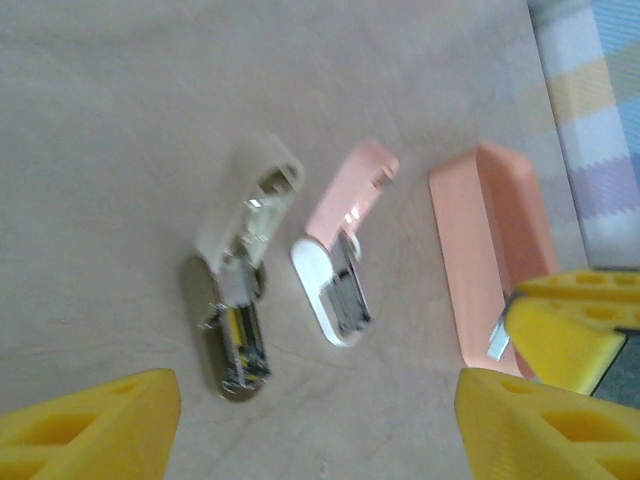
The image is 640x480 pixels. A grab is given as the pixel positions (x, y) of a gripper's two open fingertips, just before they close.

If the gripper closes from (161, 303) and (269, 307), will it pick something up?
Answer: Yes

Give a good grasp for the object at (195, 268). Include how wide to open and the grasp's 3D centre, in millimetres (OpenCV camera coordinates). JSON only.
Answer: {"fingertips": [[174, 296], [277, 282]], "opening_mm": 49, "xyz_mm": [-35, 20, 164]}

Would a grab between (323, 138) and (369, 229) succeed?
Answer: Yes

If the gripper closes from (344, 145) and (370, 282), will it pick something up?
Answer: Yes

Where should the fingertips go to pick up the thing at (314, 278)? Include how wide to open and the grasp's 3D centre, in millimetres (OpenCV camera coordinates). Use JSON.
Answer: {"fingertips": [[327, 138], [378, 285]], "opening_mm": 74, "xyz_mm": [19, -14, 189]}

